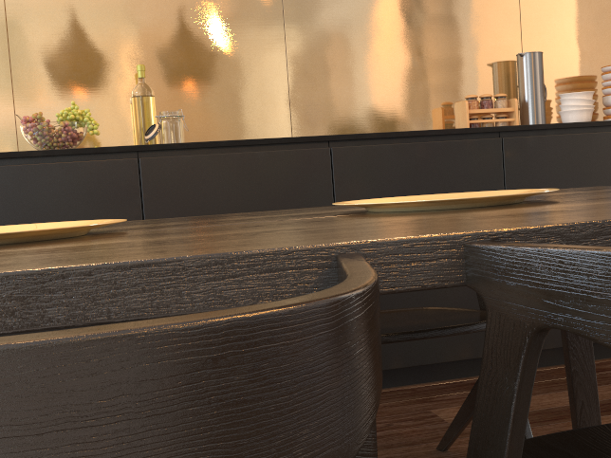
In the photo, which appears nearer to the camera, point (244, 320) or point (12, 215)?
point (244, 320)

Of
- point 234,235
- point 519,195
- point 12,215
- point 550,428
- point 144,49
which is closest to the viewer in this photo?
point 234,235

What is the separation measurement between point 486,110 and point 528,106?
21cm

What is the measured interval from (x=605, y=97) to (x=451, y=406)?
1709 millimetres

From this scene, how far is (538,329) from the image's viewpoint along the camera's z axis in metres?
0.64

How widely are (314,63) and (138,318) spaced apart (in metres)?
2.95

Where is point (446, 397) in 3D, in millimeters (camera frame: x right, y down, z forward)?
(463, 555, 2734)

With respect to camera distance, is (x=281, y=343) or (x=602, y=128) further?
(x=602, y=128)

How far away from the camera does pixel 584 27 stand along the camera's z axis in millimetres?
3779

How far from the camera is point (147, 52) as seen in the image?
335cm

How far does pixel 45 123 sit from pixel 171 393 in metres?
2.51

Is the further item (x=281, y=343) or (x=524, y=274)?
(x=524, y=274)

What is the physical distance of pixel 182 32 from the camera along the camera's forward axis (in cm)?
338

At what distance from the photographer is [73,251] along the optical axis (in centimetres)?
82

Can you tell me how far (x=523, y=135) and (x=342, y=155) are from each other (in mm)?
682

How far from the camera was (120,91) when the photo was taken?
3335 mm

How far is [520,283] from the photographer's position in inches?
25.7

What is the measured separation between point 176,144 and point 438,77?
4.65ft

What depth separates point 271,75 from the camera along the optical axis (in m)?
3.47

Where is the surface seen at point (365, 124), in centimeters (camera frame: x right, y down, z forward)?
(26, -44, 356)

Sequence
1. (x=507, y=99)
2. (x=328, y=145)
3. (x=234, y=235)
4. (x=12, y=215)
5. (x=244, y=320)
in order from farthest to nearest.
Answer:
(x=507, y=99)
(x=328, y=145)
(x=12, y=215)
(x=234, y=235)
(x=244, y=320)

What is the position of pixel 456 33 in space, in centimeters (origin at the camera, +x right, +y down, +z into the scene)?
(66, -85, 364)

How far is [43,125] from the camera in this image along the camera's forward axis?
8.98 feet
